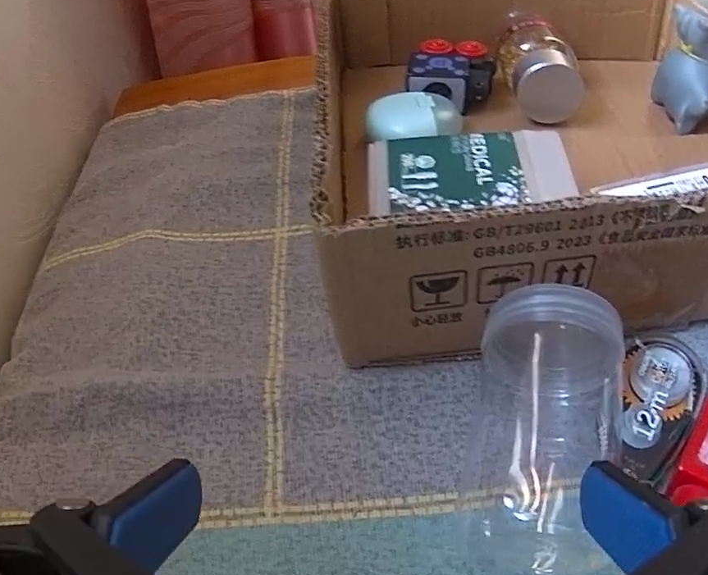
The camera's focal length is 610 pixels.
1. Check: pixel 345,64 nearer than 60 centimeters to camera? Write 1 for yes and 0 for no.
1
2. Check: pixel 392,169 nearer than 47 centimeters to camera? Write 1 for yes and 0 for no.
1
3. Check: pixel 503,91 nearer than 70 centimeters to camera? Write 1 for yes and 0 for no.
1
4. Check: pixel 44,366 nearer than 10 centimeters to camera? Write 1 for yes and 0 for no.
0
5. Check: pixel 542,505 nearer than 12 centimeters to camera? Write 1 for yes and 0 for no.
0
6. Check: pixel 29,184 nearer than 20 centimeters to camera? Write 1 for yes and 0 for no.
0
